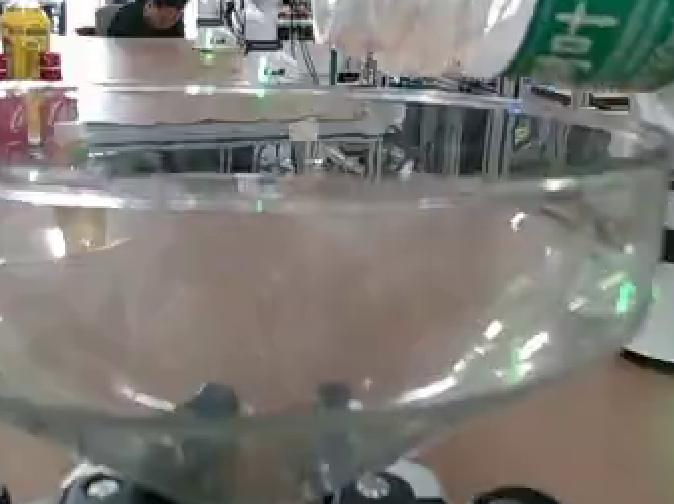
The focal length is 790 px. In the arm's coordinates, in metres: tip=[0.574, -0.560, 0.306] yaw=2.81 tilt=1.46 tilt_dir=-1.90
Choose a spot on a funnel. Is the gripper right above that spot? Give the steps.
Funnel: at (222, 259)
Spot straight below the gripper: below the image
Gap right in the image ~ -0.001 m
Gap up in the image ~ -0.058 m (measured in the arm's xy plane; from this camera angle, the point appears above the landing spot)
Image right, in the arm's axes = (cos(yaw), sin(yaw)) = (cos(2.81), sin(2.81)) = (-0.946, 0.326)
Image up, in the arm's axes = (-sin(yaw), cos(yaw)) = (-0.326, -0.946)
Move = gap right * image right + gap up * image up = -0.001 * (-0.946, 0.326) + (-0.058) * (-0.326, -0.946) = (0.020, 0.055) m
New position = tip + move = (0.574, -0.560) + (0.020, 0.055) = (0.594, -0.505) m
Distance to move = sqrt(0.020**2 + 0.055**2) = 0.059 m
Lined up (within 0.02 m)? 0.059 >= 0.02, so no
